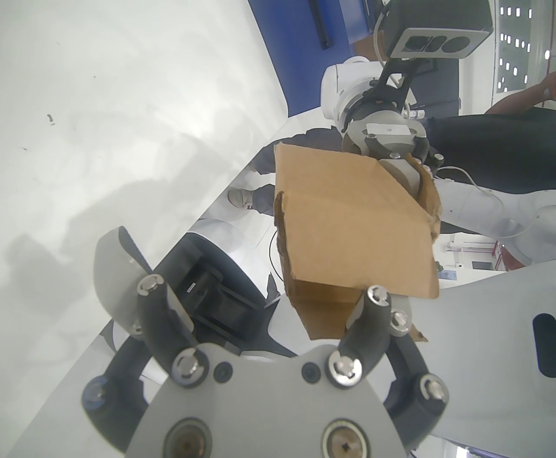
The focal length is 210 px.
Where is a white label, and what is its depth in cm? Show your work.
Location: (379, 129)
Edges: (366, 128), (409, 130)
Size in pixels = sqrt((409 - 366)^2 + (130 - 128)^2) = 43 px
Physical size: about 4.0 cm
Distance = focal length * physical size / size in pixels = 210 * 4.0 / 43 = 19.5 cm
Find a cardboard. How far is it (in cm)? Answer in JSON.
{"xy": [352, 231], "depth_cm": 9.4}
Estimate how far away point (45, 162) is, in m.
0.206
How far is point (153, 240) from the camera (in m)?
0.299
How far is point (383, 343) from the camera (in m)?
0.073
